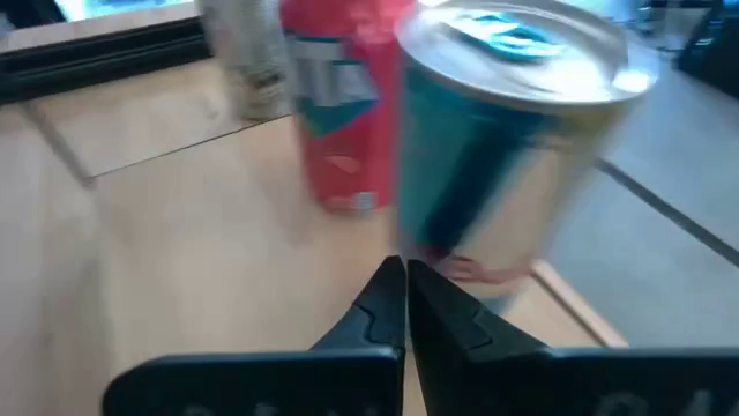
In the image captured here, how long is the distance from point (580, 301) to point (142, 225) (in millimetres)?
267

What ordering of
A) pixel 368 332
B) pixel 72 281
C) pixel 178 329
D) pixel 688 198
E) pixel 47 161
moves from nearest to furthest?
pixel 368 332 → pixel 178 329 → pixel 72 281 → pixel 47 161 → pixel 688 198

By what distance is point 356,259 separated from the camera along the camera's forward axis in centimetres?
20.5

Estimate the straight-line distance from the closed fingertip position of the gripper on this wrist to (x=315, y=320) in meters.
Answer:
0.090

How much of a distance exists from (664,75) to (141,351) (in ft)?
8.759

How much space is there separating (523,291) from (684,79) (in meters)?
2.555

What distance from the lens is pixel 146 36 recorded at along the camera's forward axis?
1.427 ft

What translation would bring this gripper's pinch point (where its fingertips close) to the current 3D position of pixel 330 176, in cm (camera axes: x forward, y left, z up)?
(8.9, 3.5, 3.7)

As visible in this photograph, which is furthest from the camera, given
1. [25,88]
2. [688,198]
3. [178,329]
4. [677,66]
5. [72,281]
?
[677,66]

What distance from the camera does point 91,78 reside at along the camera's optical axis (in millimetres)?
396

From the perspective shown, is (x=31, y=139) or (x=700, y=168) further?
(x=700, y=168)

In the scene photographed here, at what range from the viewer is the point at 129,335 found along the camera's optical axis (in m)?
0.175

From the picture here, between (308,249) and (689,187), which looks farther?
(689,187)

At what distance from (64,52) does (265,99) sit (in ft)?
0.843

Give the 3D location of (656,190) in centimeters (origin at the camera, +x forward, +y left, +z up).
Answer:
(147.7, -110.5, 8.4)

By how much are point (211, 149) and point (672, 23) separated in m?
3.218

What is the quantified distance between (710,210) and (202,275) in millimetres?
1813

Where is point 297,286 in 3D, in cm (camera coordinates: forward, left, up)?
(19.4, 4.1, -3.9)

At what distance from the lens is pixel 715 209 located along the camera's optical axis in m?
1.411

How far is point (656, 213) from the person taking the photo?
1.394m

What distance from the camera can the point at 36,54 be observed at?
0.399m

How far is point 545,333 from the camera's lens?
0.179 metres

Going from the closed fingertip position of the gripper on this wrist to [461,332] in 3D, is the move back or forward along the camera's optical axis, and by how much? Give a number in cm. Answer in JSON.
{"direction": "back", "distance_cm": 4.5}

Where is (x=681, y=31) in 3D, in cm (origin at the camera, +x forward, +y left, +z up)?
(236.8, -193.0, 114.0)

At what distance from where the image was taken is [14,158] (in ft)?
1.052

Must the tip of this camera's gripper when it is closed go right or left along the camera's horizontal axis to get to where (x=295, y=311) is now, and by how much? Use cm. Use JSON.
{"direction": "left", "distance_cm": 5.1}

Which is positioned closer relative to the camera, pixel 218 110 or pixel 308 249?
pixel 308 249
